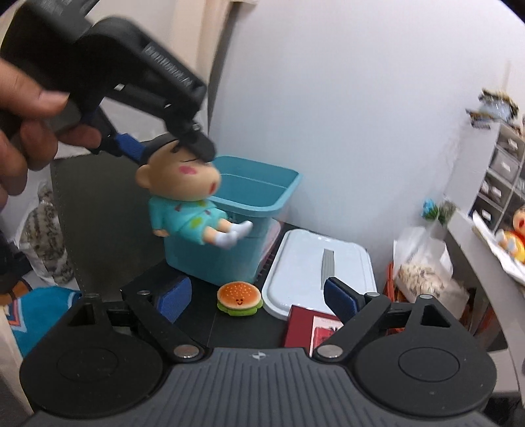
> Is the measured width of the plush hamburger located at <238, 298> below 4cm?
nope
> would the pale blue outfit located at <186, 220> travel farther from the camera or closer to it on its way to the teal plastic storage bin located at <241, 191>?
farther
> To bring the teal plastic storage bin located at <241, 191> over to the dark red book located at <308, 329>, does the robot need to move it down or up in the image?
down
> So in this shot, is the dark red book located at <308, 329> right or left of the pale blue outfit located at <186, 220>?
right
